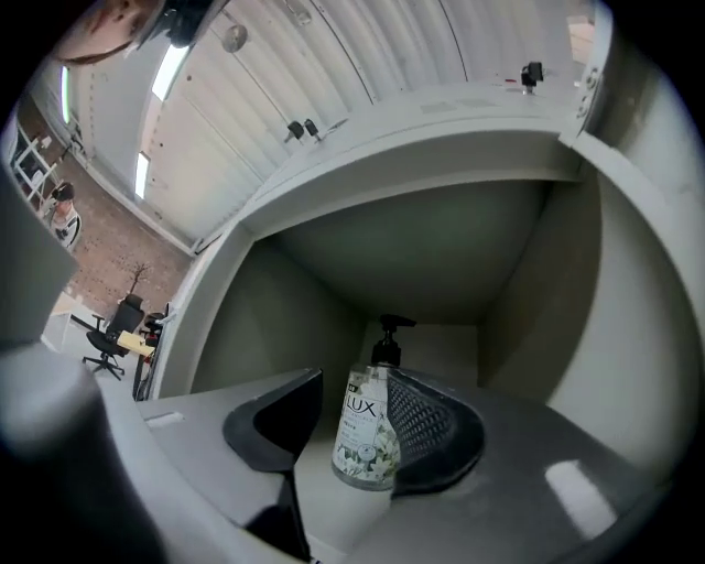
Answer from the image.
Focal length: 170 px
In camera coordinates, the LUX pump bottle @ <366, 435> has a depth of 10.8 cm.
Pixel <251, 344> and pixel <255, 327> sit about 1.8 cm from each other.
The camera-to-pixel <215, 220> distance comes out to 214.5 cm.
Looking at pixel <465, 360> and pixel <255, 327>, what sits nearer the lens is pixel <255, 327>.
